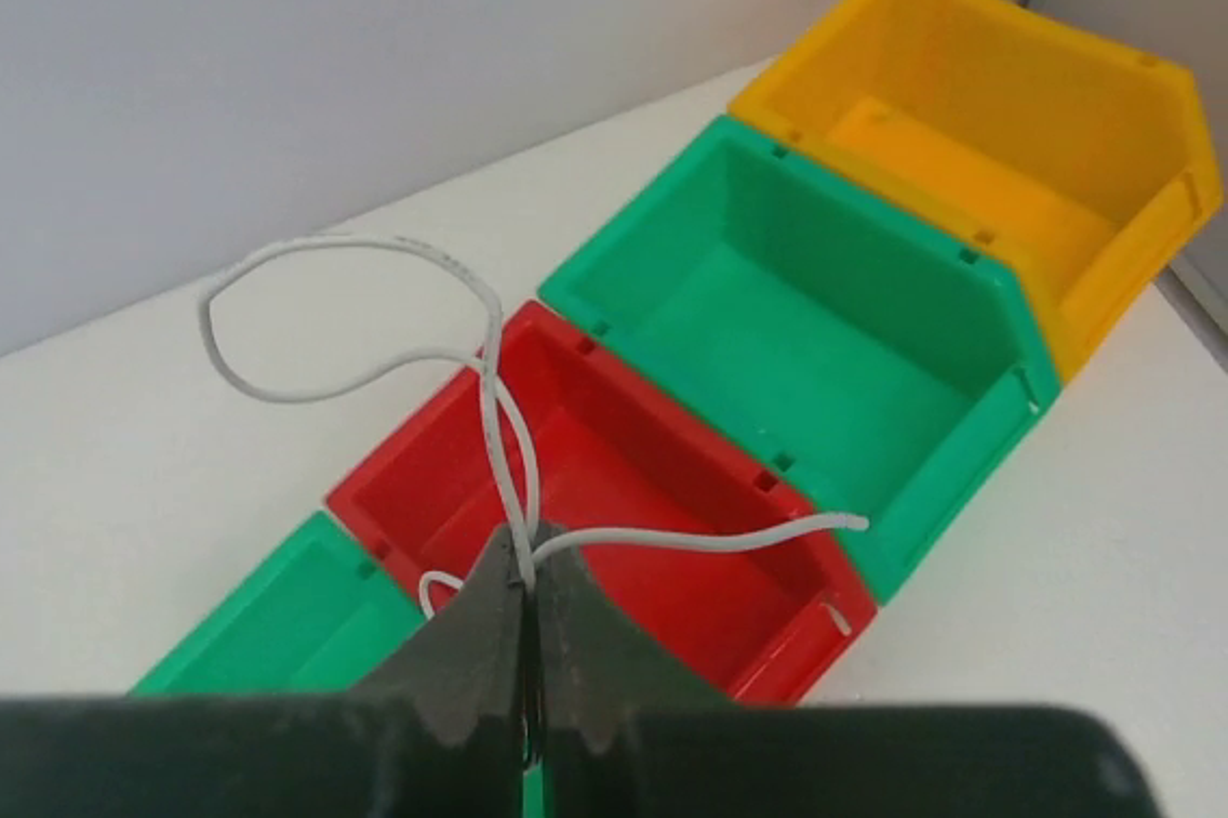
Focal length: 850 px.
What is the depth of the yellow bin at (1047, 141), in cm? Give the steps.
Actual size ≈ 18.0 cm
Edge pixels: (843, 0), (1168, 258)
Apparent size = √((1168 - 843)² + (258 - 0)²) = 415 px
Distance = focal length · actual size / apparent size = 850 · 18.0 / 415 = 36.9 cm
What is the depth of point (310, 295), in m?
0.469
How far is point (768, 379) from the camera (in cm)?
39.7
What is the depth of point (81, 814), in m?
0.031
